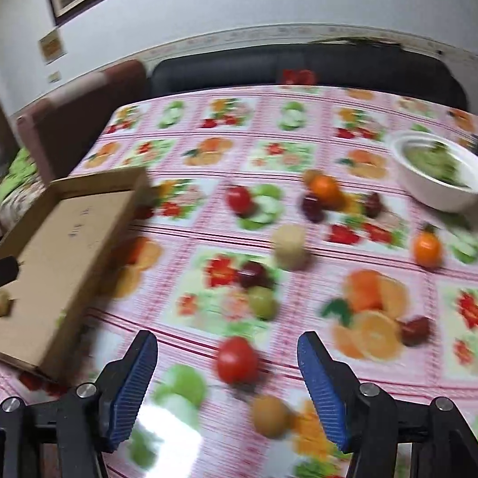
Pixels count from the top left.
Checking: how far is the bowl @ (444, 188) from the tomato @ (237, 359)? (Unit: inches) 10.3 inches
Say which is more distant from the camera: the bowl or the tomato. the bowl
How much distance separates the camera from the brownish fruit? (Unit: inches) 5.9 inches
